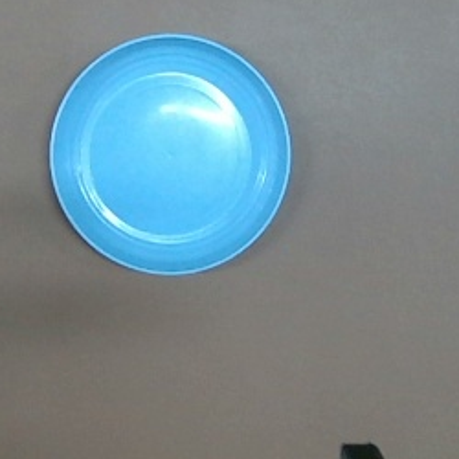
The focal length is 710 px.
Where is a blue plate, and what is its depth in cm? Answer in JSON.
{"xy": [169, 153], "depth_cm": 60.1}
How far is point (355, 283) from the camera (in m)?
0.618
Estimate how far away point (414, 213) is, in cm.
61.2
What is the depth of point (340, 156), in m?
0.606
